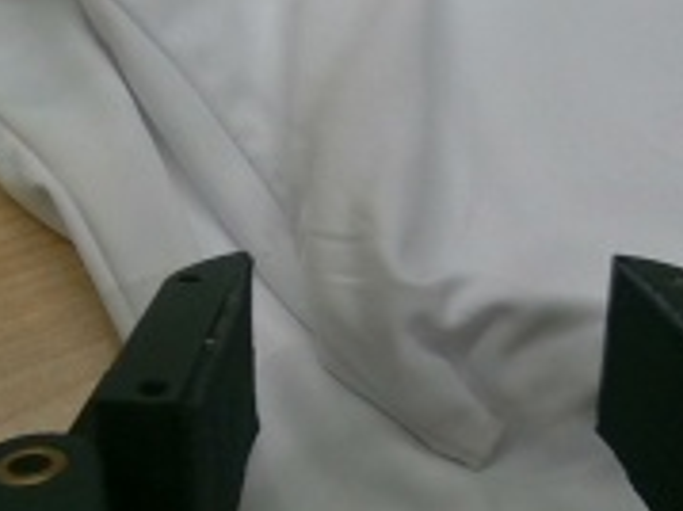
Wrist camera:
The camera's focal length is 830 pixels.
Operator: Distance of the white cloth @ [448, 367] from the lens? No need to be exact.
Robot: Its depth is about 12 centimeters.
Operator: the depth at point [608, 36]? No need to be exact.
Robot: About 17 centimeters from the camera.
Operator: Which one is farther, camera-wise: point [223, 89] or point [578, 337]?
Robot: The farther one is point [223, 89].
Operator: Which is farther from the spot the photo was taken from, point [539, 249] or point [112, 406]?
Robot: Point [539, 249] lies farther out.
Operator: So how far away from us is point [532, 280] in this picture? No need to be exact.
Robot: About 14 centimeters from the camera.
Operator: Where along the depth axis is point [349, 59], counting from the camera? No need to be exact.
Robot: It's about 16 centimeters away.
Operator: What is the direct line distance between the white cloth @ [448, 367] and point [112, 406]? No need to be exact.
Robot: My estimate is 7 centimeters.
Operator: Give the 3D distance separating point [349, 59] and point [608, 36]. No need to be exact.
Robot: About 6 centimeters apart.
